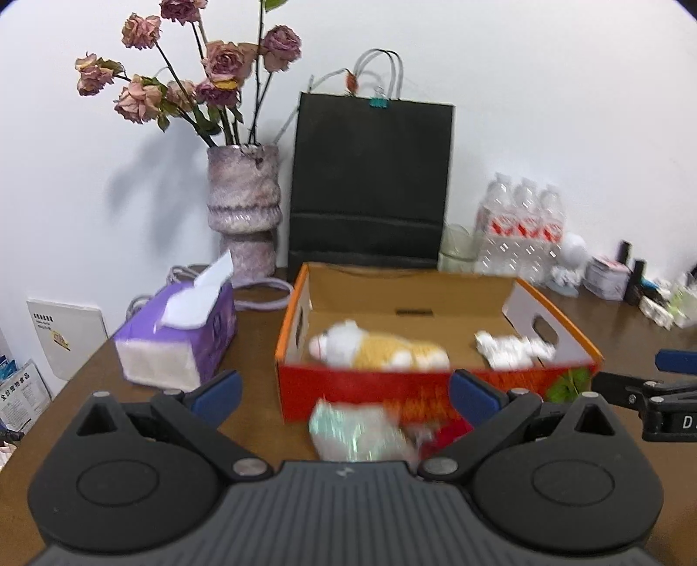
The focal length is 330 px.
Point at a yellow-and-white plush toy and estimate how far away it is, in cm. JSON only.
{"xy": [344, 345], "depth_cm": 30.5}
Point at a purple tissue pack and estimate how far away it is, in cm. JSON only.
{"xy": [156, 354], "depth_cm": 27.6}
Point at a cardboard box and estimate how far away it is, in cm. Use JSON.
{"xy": [444, 309], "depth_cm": 48.5}
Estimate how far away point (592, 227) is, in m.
0.62
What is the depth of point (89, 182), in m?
0.59
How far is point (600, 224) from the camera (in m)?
0.61
